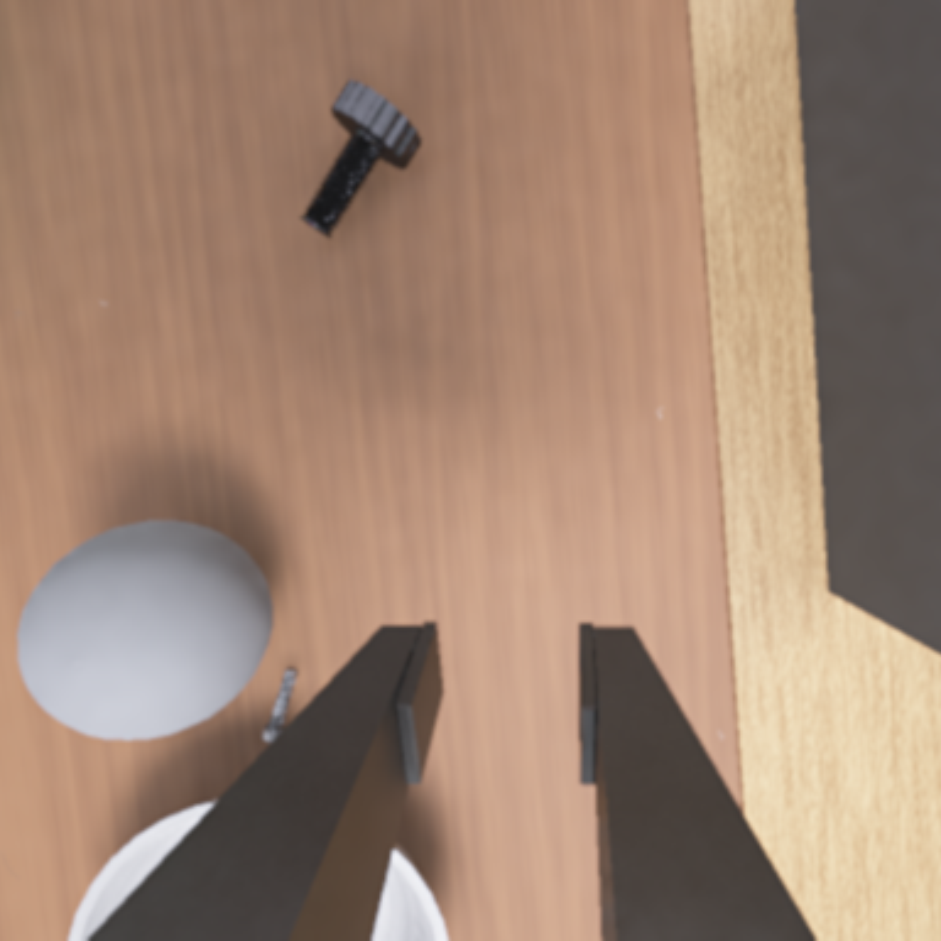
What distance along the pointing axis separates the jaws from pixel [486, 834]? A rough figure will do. 5 centimetres forward.
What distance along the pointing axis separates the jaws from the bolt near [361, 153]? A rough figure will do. 11 centimetres forward.
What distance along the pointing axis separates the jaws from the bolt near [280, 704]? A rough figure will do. 6 centimetres forward.
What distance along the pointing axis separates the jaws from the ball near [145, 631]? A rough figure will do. 3 centimetres forward.
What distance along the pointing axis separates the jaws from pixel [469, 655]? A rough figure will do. 7 centimetres forward.
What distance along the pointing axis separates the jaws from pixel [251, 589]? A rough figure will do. 5 centimetres forward.
